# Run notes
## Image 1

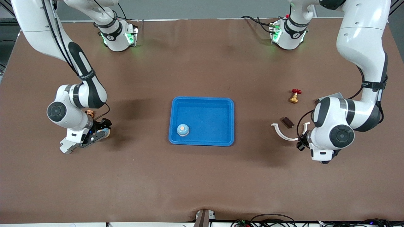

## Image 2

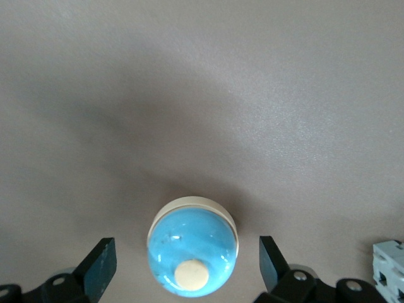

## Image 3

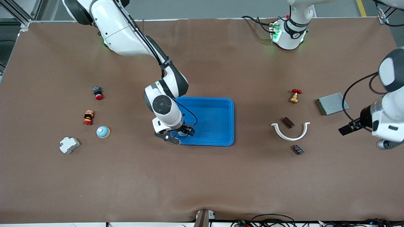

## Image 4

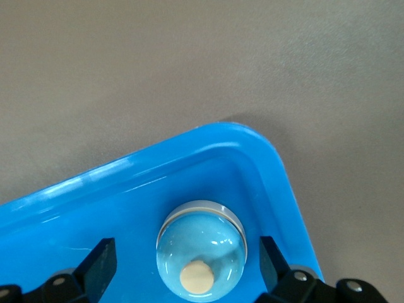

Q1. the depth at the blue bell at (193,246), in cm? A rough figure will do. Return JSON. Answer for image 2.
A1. {"value_cm": 14}

